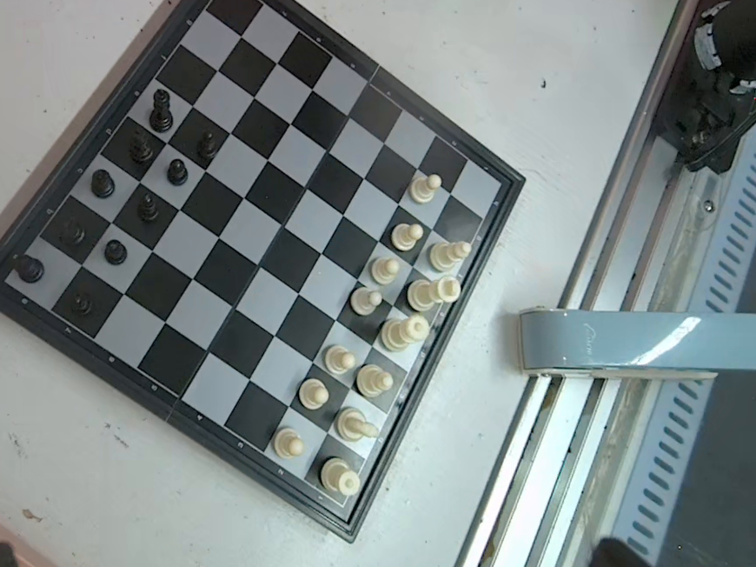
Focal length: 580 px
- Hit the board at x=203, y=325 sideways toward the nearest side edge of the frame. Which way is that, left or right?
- left
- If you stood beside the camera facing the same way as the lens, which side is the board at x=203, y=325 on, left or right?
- left
